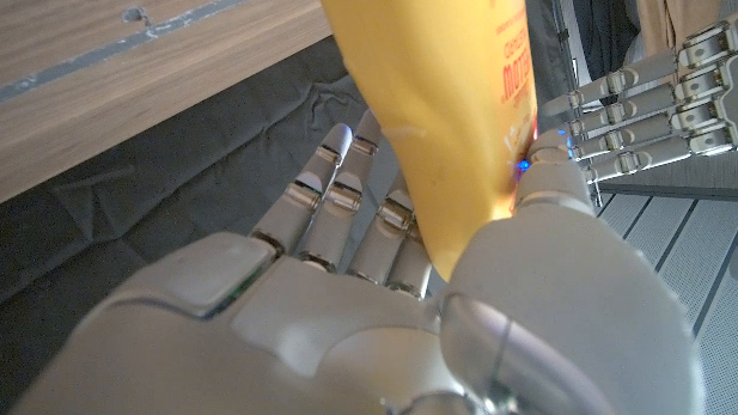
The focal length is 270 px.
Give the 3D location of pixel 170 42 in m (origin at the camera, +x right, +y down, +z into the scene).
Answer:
(-0.163, -0.125, 0.228)

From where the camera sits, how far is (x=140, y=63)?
0.233m

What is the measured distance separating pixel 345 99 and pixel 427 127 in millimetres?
495

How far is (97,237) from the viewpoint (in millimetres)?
415

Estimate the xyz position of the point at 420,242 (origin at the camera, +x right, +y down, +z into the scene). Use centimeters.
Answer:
(2.3, 1.4, 11.6)

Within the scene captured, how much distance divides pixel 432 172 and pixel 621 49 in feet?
6.274

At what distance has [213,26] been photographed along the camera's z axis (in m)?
0.245

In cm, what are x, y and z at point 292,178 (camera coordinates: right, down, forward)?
(-14.6, -5.1, 51.9)

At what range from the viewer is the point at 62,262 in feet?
1.331

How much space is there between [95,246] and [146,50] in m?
0.350

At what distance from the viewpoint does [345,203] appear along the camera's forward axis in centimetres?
11.4

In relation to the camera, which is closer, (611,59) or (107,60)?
(107,60)

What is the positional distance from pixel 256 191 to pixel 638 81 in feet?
1.707

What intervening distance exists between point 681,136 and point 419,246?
0.862 feet

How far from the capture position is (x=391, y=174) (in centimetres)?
61.2

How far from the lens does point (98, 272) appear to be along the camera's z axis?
1.378 ft

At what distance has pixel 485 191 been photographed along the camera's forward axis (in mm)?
94

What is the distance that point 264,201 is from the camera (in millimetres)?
502

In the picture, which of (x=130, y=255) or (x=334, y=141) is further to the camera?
(x=130, y=255)

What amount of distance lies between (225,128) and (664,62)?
1.786ft

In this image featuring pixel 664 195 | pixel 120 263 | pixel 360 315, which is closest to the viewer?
pixel 360 315

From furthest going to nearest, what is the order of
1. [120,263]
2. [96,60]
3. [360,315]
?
[120,263] > [96,60] > [360,315]

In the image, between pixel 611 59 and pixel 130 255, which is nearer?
pixel 130 255
